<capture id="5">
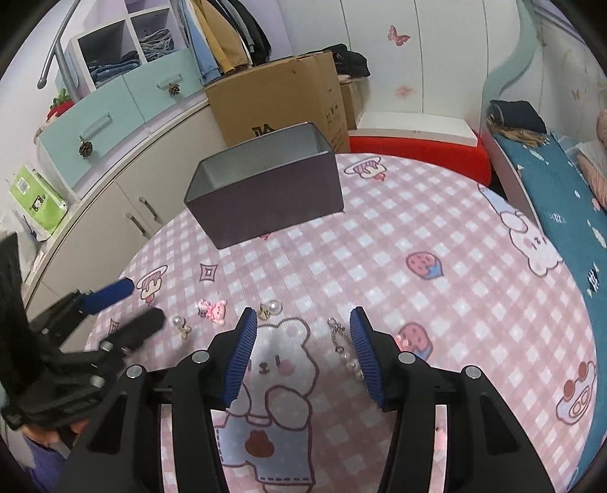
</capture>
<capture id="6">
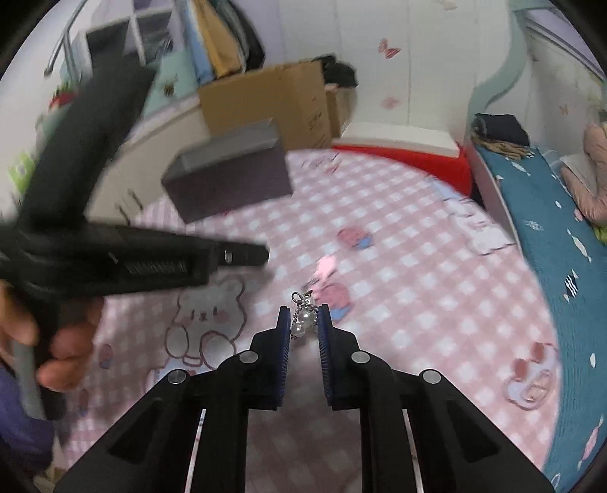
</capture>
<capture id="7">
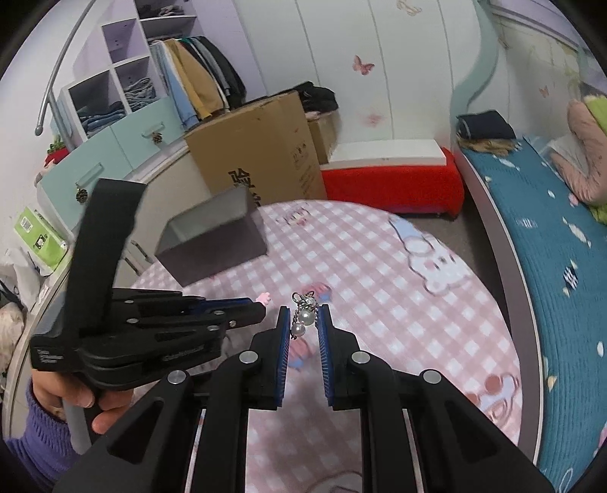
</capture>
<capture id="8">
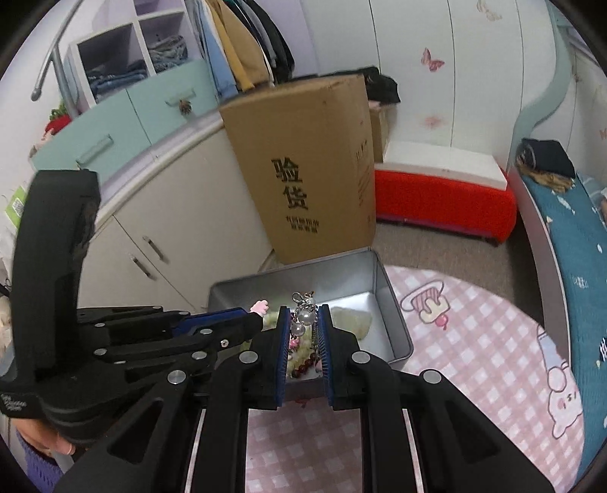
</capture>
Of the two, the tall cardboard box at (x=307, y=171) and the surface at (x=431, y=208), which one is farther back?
surface at (x=431, y=208)

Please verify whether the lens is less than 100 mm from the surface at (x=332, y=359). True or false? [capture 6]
True.

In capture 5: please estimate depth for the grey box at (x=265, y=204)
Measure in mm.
211

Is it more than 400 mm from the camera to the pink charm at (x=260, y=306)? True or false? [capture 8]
False.

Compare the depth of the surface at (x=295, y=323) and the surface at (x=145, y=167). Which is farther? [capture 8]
surface at (x=145, y=167)

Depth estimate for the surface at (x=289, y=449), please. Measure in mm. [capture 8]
144

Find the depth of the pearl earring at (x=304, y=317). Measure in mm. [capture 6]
130

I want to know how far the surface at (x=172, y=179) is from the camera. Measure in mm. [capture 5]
726

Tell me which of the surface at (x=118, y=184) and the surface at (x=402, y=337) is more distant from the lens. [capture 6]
surface at (x=118, y=184)

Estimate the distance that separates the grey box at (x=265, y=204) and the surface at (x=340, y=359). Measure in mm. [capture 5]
146

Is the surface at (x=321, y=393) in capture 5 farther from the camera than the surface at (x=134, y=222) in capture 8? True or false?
False.

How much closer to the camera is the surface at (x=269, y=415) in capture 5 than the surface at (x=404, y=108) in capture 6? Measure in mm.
992

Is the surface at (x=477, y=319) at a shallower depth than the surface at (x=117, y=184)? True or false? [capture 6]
True.

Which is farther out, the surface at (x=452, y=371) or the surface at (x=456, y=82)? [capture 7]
surface at (x=456, y=82)

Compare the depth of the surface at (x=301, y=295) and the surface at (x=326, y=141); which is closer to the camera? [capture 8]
surface at (x=301, y=295)

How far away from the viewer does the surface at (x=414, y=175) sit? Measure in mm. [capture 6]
260

